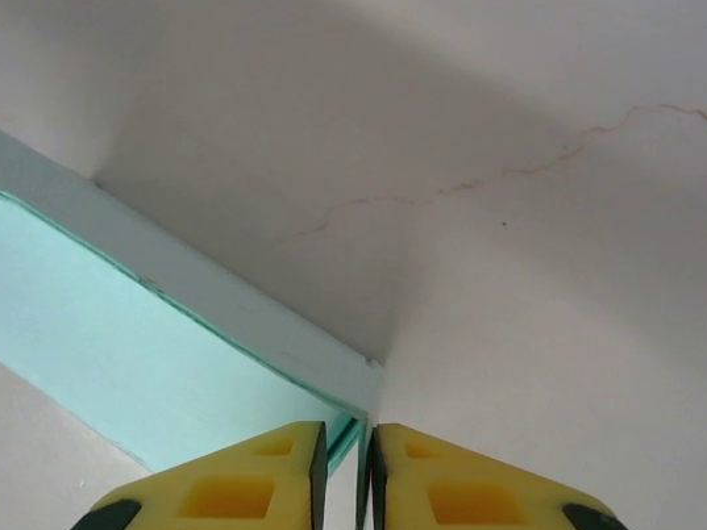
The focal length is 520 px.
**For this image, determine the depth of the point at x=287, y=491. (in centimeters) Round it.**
7 cm

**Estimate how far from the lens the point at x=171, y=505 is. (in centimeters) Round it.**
6 cm

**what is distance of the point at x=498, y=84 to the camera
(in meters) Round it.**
0.22 m

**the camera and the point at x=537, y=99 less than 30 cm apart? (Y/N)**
Y

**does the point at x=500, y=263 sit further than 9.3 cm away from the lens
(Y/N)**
Y

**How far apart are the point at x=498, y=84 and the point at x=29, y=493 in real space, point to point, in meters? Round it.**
0.27 m

